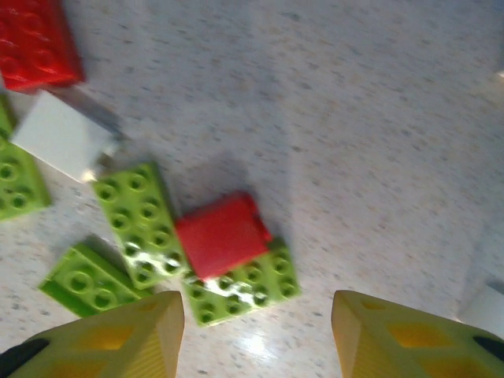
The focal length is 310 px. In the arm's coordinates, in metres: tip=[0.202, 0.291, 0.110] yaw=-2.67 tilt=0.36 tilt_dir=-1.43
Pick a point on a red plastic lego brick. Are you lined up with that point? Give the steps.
Red plastic lego brick: pixel (224, 234)
Spot straight below the gripper: (241, 244)
Gap right in the picture ≈ -0.008 m
Gap up in the picture ≈ 0.005 m
Picture right, in the arm's axes = (cos(yaw), sin(yaw)) = (cos(-2.67), sin(-2.67)) = (-0.891, -0.454)
Picture up, in the arm's axes = (-sin(yaw), cos(yaw)) = (0.454, -0.891)
Move = gap right × picture right + gap up × picture up = -0.008 × (-0.891, -0.454) + 0.005 × (0.454, -0.891) = (0.009, -0.001) m
New position = tip + move = (0.202, 0.291) + (0.009, -0.001) = (0.211, 0.290) m
Length of the move = √(0.009² + (-0.001)²) = 0.009 m
Lined up (within 0.02 m)? 0.009 < 0.02, so yes
